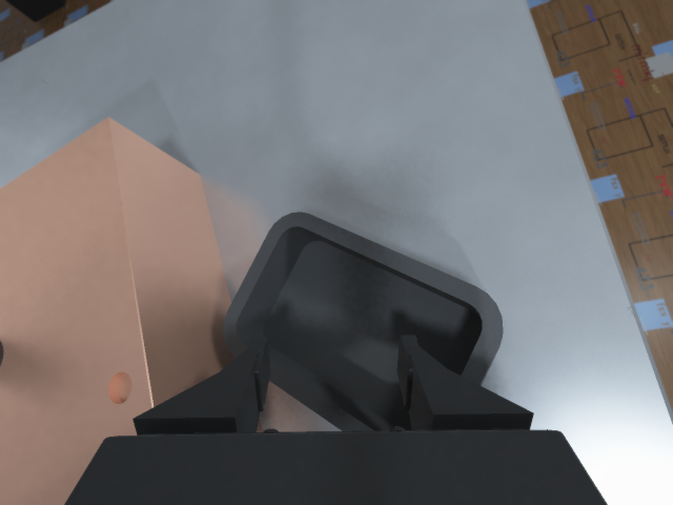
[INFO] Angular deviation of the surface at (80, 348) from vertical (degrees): 90 deg
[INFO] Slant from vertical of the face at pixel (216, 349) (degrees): 0 deg
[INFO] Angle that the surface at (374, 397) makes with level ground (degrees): 0 deg
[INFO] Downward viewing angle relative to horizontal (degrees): 64 deg
